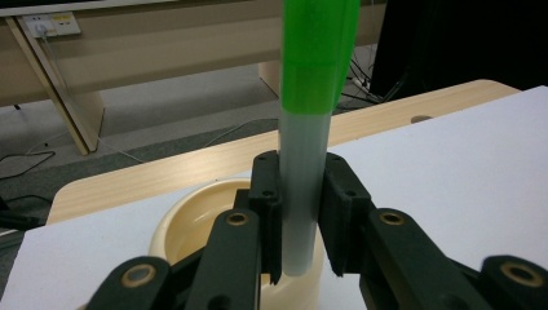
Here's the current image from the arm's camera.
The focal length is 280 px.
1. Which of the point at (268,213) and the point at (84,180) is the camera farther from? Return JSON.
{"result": "point at (84,180)"}
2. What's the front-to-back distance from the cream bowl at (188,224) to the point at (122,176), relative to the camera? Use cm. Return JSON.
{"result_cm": 19.8}
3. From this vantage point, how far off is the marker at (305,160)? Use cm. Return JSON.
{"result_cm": 8.3}
